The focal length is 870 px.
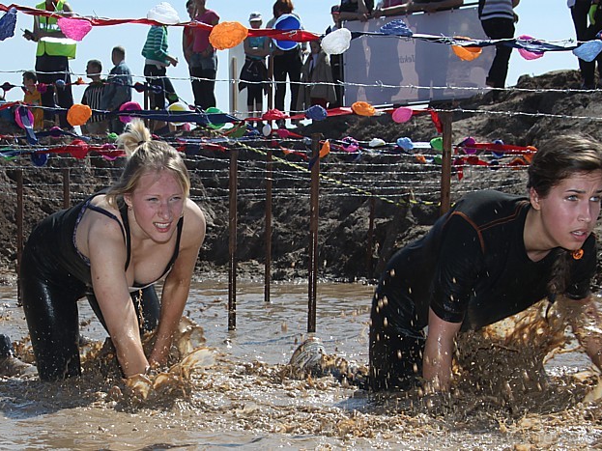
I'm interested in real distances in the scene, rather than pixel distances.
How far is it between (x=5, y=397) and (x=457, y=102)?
11.3m

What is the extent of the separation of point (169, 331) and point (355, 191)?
11011mm

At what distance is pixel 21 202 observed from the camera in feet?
36.4

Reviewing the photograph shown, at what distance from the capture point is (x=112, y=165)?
1797 cm

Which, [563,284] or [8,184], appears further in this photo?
[8,184]

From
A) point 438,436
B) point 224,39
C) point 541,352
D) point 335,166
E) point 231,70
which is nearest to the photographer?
point 438,436

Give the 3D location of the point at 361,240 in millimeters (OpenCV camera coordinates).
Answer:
(1029, 261, 14746)

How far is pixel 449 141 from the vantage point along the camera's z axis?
273 inches

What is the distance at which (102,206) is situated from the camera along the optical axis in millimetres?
4492

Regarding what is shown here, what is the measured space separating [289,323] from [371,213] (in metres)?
5.23

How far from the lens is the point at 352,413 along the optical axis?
439 centimetres

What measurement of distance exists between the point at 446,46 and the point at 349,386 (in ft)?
28.8

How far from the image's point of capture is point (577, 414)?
409 cm

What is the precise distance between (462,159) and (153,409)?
717 cm

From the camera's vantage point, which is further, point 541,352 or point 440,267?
point 541,352

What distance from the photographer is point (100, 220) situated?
4426mm

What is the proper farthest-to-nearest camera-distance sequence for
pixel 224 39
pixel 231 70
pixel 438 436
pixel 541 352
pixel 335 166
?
pixel 335 166, pixel 231 70, pixel 224 39, pixel 541 352, pixel 438 436

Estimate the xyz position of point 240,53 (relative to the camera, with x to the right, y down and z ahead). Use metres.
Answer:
(-0.91, -2.57, 13.03)

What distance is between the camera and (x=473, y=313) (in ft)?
14.0

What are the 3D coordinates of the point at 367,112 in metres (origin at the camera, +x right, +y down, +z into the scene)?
(0.57, -0.97, 7.45)

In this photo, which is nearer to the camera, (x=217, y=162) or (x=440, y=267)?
(x=440, y=267)

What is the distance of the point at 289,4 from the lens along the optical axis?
37.6ft

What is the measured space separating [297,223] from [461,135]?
3.36 meters
